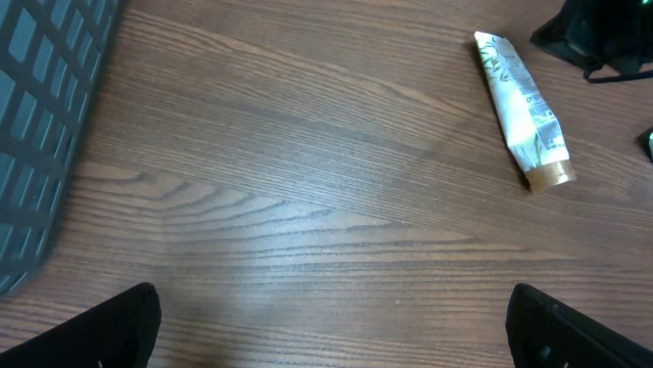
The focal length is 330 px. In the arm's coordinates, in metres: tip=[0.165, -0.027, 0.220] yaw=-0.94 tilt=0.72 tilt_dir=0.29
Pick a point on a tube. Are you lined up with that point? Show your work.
Tube: pixel (529, 121)
Going straight down, the gripper lands at: (259, 270)
Error right in the picture ≈ 0.294 m
Error up in the picture ≈ 0.167 m
Picture right, in the arm's axes = (cos(yaw), sin(yaw)) = (cos(-0.94), sin(-0.94)) = (0.590, -0.808)
Picture up, in the arm's axes = (-sin(yaw), cos(yaw)) = (0.808, 0.590)
Move = error right · picture right + error up · picture up = 0.294 · (0.590, -0.808) + 0.167 · (0.808, 0.590) = (0.308, -0.139) m
Target = tip + move = (0.165, -0.027) + (0.308, -0.139) = (0.473, -0.166) m
Distance to move = √(0.308² + (-0.139)²) = 0.338 m
Lined up (within 0.02 m)? 0.338 ≥ 0.02, so no
